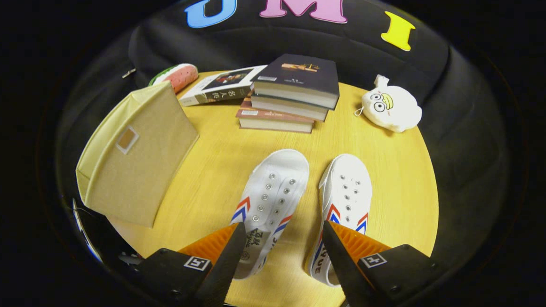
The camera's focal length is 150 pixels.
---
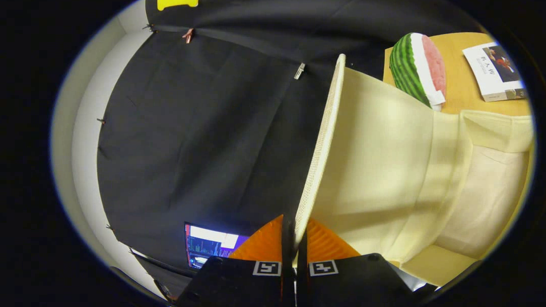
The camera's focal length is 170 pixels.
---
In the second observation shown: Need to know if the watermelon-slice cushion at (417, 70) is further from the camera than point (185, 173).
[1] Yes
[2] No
2
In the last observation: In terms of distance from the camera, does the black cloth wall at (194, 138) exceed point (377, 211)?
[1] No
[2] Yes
2
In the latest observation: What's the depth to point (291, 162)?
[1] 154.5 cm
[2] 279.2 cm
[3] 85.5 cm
3
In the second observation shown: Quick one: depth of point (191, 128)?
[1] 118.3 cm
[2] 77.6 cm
2
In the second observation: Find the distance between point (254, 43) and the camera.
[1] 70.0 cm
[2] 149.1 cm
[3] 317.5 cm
1
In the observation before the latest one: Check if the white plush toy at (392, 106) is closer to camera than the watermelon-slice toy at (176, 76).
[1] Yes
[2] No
1
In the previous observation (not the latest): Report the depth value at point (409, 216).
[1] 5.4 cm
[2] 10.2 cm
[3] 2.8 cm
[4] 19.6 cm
4
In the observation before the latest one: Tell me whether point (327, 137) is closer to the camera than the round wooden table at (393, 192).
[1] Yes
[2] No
2
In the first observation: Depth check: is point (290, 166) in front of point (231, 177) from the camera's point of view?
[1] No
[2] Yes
2
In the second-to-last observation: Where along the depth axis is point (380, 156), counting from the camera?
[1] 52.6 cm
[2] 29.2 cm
2
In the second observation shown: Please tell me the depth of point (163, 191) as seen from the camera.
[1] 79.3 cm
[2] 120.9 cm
1
